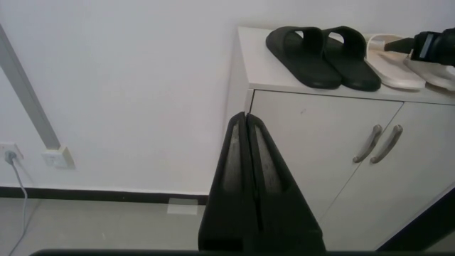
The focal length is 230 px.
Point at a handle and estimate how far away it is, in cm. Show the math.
Position in the image: (375, 160)
Edge pixels: (374, 163), (401, 126)
Size in the image = √((401 − 374)² + (163 − 126)²) = 46 px
Actual size ≈ 7.4 cm
Distance = focal length × actual size / size in the image = 230 × 7.4 / 46 = 37.0 cm
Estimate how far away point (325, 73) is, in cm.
29.5
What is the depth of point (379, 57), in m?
0.37
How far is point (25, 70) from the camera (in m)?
0.51
